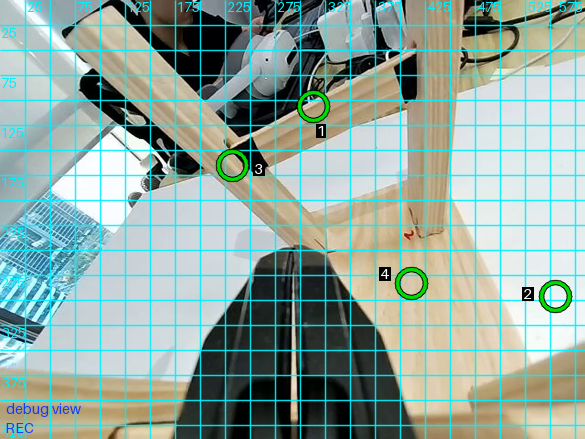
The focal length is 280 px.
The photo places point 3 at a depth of 18.0 centimetres.
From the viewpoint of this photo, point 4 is 20.4 centimetres away.
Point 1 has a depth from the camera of 16.2 centimetres.
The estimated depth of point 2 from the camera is 16.5 centimetres.
